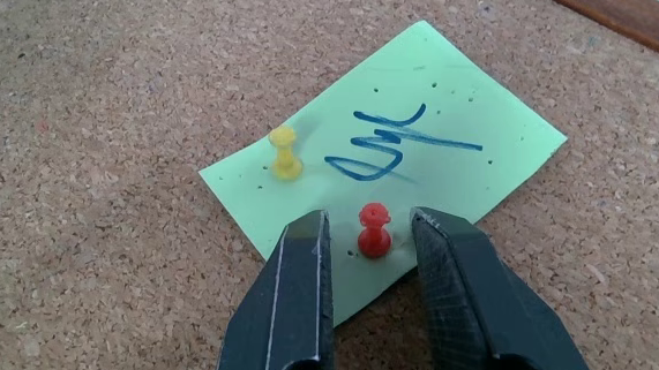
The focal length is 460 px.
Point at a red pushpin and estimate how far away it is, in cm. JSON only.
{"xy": [374, 240], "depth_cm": 10.1}
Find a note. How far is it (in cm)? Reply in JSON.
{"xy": [416, 128], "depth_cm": 11.9}
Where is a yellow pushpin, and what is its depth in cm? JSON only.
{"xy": [287, 167], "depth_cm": 11.4}
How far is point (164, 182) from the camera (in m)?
0.116
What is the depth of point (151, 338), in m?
0.096
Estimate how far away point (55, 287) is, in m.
0.103
